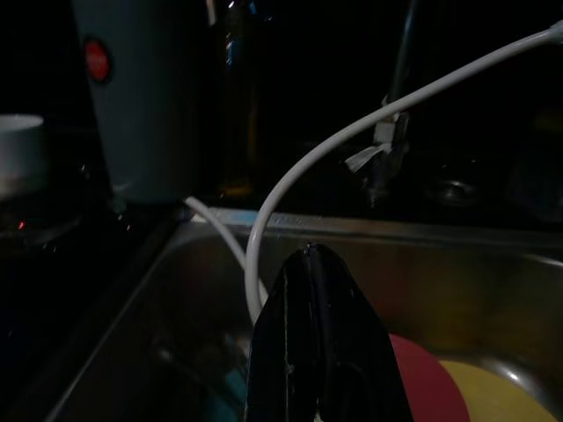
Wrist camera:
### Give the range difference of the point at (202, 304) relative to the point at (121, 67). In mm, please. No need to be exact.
around 89 mm

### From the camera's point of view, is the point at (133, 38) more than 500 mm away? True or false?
false

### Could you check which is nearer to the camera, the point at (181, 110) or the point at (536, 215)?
the point at (181, 110)

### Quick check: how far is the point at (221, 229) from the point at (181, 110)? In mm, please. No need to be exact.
around 143 mm

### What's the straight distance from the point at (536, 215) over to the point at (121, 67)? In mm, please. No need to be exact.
around 518 mm

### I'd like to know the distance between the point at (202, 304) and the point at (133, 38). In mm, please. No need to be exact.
around 303 mm

